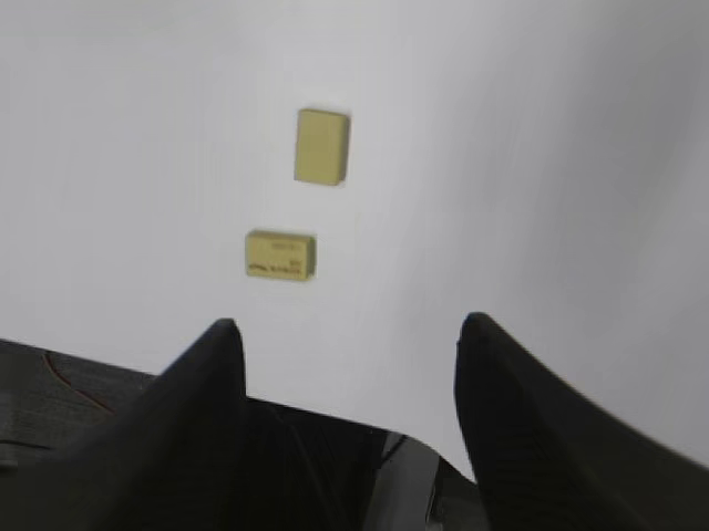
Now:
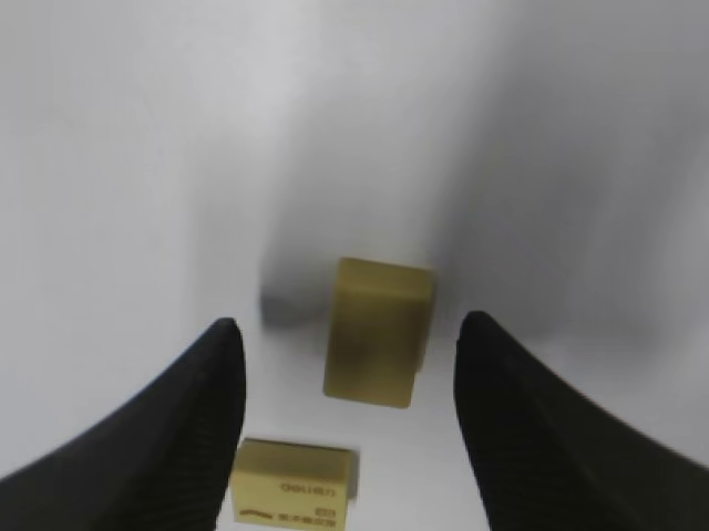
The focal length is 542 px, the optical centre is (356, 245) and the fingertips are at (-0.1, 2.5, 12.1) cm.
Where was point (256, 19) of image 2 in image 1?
out of view
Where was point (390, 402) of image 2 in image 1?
[329, 182]
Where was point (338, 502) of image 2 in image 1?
[302, 255]
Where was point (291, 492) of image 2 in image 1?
[277, 249]
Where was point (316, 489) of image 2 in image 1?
[290, 246]
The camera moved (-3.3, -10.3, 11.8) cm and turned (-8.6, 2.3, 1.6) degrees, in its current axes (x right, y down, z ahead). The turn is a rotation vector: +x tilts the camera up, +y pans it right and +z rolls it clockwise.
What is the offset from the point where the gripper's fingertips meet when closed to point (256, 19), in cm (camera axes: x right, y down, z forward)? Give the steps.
Same point in image 1: out of view, so can't triangulate
Depth by eye ≈ 10.2 cm
Right of the camera = (x - centre x) × depth / focal length = (256 - 356) × 10.2 / 542 = -1.9 cm
Down from the camera = (y - centre y) × depth / focal length = (19 - 245) × 10.2 / 542 = -4.3 cm
From the fingertips = (right, down, depth) - fingertips = (-1.9, -4.3, 10.2) - (-0.1, 2.5, 12.1) = (-1.8, -6.8, -1.9) cm
Would closing now pinch that exact spot? no
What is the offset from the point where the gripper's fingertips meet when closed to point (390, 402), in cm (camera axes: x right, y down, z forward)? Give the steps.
Same point in image 1: (329, 182)
Lens distortion: small
Corrected for the turn = (329, 182) rotated by (8.6, -2.3, -1.6) degrees = (303, 98)
Disparity in y = 98 - 402 = -304 px
Pixels from centre = 98 - 245 = -147 px
Depth = (focal length × move down - pixels from centre × move ahead) / disparity = (542 × (-10.3) - (-147) × 11.8) / (-304) = (-5582.6 - (-1734.6)) / (-304) = -3848 / (-304) = 12.7 cm
Right of the camera = (x - centre x) × depth / focal length = (390 - 356) × 12.7 / 542 = 0.8 cm
Down from the camera = (y - centre y) × depth / focal length = (402 - 245) × 12.7 / 542 = 3.7 cm
From the fingertips = (right, down, depth) - fingertips = (0.8, 3.7, 12.7) - (-0.1, 2.5, 12.1) = (0.9, 1.2, 0.6) cm
Would closing now pinch that exact spot? maybe
